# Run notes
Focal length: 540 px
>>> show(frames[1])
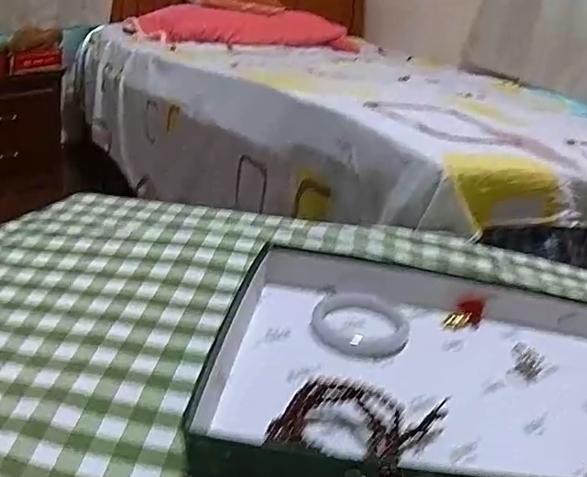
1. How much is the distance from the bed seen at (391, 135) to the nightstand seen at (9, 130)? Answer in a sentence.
The distance of the bed seen at (391, 135) from the nightstand seen at (9, 130) is about 1.710m.
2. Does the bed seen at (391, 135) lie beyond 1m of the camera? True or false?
false
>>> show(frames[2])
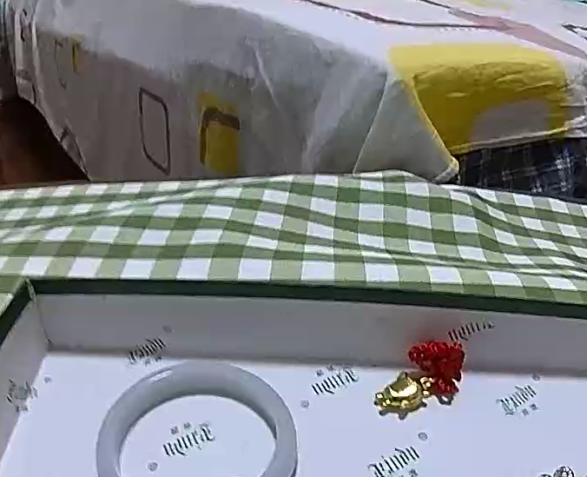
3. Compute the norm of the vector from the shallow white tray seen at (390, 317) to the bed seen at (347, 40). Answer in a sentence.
The bed seen at (347, 40) lies at a distance from the shallow white tray seen at (390, 317) of about 0.278m.
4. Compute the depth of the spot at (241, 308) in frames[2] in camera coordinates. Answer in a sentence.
Seen from the camera, the spot at (241, 308) in frames[2] lies at a depth of 0.195m.
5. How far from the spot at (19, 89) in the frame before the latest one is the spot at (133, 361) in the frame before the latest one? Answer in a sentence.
The distance separating the spot at (133, 361) in the frame before the latest one and the spot at (19, 89) in the frame before the latest one is roughly 1.869m.
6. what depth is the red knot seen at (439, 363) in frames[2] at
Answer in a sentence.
Along the camera's viewing axis, the red knot seen at (439, 363) in frames[2] is 0.187m out.
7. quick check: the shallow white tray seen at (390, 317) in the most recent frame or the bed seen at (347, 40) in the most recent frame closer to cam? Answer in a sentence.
Of the shallow white tray seen at (390, 317) in the most recent frame and the bed seen at (347, 40) in the most recent frame, nearest the camera position is the shallow white tray.
